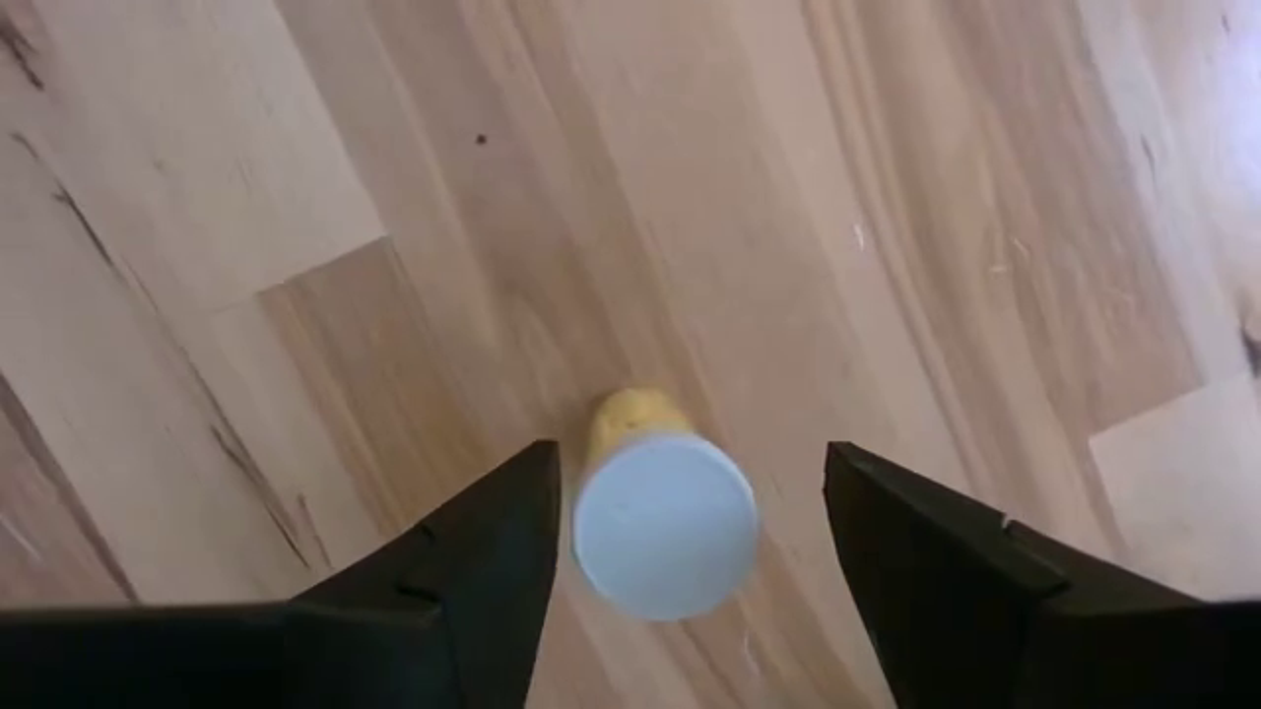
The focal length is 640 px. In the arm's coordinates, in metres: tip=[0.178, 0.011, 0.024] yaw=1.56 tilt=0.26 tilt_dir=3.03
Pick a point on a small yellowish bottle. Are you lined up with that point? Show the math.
Small yellowish bottle: pixel (661, 516)
Spot straight below the gripper: (704, 464)
Gap right in the picture ~ -0.008 m
Gap up in the picture ~ -0.002 m
Picture right, in the arm's axes = (cos(yaw), sin(yaw)) = (cos(1.56), sin(1.56)) = (0.011, 1.000)
Picture up, in the arm's axes = (-sin(yaw), cos(yaw)) = (-1.000, 0.011)
Move = gap right * picture right + gap up * picture up = -0.008 * (0.011, 1.000) + (-0.002) * (-1.000, 0.011) = (0.002, -0.008) m
Goal = tip + move = (0.178, 0.011) + (0.002, -0.008) = (0.180, 0.003) m
Distance to move = sqrt(0.002**2 + (-0.008)**2) = 0.008 m
Lined up (within 0.02 m)? 0.008 < 0.02, so yes
